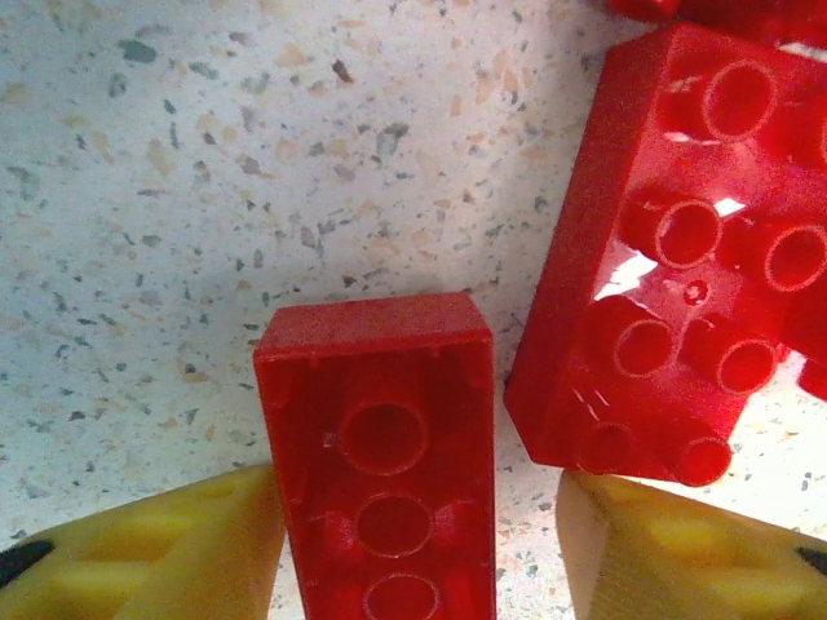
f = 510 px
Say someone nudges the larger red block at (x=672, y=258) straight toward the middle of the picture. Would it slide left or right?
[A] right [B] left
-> [B]
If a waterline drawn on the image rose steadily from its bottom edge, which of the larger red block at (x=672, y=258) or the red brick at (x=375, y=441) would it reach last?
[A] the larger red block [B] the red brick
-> [A]
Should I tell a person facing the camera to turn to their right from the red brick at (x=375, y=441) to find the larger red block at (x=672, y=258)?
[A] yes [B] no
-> [B]
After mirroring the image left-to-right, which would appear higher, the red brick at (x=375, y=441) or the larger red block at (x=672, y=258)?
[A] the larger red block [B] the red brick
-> [A]
